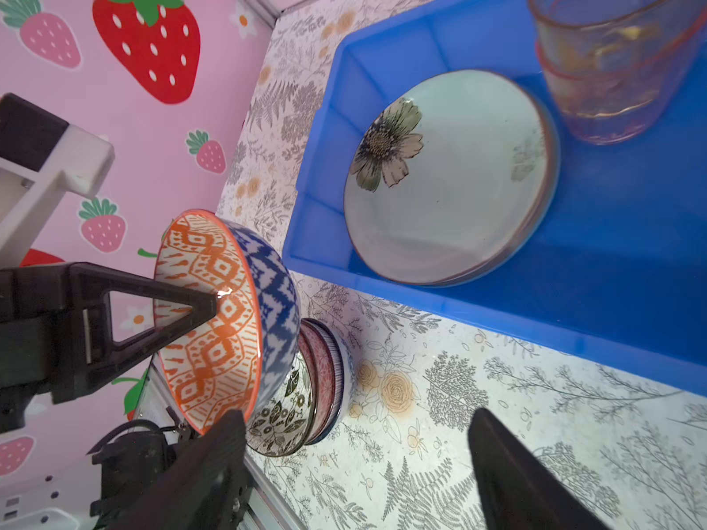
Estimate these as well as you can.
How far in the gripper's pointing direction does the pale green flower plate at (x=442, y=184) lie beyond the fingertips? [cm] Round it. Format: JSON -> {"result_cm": 23}
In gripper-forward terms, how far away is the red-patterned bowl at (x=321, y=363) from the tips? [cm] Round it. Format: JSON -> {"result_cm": 14}
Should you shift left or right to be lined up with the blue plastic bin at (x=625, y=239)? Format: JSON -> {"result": "right"}
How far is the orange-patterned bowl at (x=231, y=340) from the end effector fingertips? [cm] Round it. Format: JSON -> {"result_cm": 15}
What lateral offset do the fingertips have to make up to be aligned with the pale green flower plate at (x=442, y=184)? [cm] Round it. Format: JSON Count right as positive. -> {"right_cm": 9}
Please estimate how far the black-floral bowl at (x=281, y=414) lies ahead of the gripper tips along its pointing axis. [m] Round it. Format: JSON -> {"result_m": 0.15}
